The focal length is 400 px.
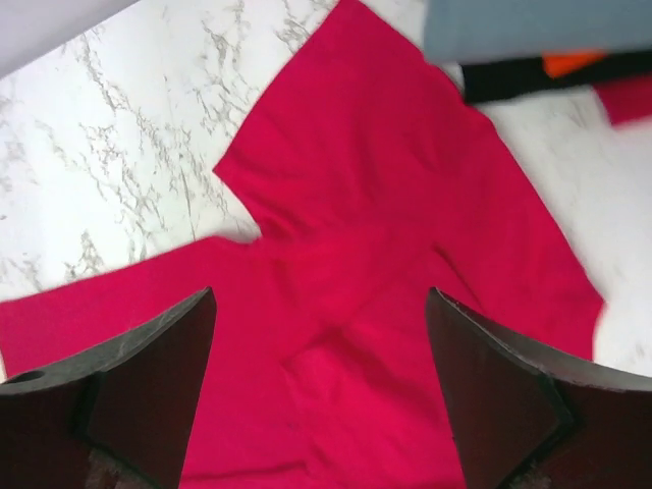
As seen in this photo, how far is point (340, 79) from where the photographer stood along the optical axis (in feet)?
1.091

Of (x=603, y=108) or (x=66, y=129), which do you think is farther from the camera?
(x=66, y=129)

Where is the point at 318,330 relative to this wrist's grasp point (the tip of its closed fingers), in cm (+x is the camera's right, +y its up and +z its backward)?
(-0.3, -5.3, -19.7)

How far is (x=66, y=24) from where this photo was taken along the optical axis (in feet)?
1.449

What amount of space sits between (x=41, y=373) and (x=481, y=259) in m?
0.281

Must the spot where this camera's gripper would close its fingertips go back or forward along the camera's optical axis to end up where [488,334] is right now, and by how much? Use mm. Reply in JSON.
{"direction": "back", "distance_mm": 50}

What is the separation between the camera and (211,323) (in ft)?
0.478

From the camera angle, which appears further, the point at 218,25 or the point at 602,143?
the point at 218,25

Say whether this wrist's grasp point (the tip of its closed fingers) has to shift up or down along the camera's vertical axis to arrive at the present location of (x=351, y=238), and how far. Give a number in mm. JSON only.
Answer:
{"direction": "up", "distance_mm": 26}

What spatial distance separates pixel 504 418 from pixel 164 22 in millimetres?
459

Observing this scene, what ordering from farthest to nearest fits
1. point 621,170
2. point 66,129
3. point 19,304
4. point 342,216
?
1. point 19,304
2. point 66,129
3. point 342,216
4. point 621,170

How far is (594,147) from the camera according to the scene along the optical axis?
0.270 metres

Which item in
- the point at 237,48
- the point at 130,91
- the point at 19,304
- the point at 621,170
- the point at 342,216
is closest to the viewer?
the point at 621,170

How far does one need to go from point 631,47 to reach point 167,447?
28.3cm

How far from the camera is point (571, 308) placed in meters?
0.276

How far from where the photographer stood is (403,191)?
31.6cm

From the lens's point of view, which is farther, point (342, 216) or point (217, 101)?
point (217, 101)

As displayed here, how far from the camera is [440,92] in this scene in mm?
304

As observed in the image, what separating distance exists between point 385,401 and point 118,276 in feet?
1.021

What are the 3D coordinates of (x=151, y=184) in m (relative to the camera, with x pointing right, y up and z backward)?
(-0.181, 0.063, -0.415)

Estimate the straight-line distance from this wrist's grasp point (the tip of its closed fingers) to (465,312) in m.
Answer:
0.054

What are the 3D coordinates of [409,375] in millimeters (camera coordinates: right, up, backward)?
(68, -104, -319)

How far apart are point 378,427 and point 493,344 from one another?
269 millimetres

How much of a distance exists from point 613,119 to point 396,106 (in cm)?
14.8

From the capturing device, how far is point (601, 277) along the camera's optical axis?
0.888ft

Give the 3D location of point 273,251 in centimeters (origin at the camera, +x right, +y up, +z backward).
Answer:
(-4.6, -0.5, -36.1)

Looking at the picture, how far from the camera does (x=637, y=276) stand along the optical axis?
0.865 ft
